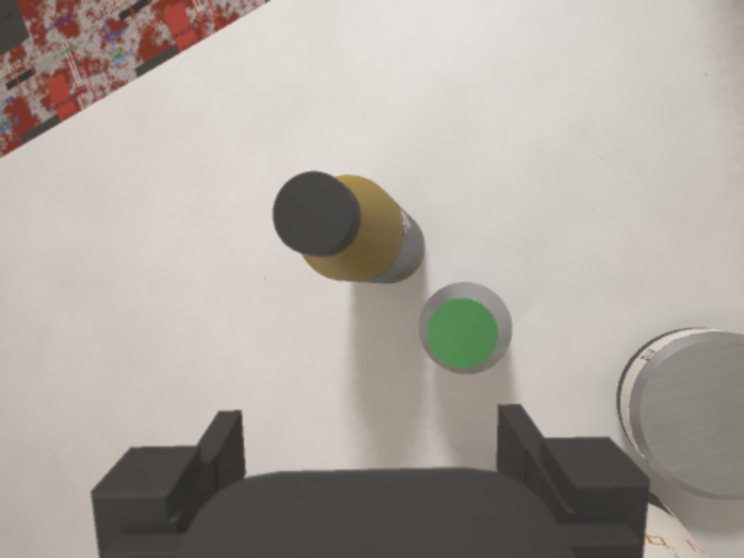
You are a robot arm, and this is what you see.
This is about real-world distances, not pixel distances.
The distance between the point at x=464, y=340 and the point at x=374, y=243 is 2.2 in.
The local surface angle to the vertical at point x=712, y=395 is 90 degrees.
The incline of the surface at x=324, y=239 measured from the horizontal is 0 degrees.
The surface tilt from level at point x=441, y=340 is 0 degrees.
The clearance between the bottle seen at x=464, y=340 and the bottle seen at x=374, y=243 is 0.9 in.
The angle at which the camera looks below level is 78 degrees.
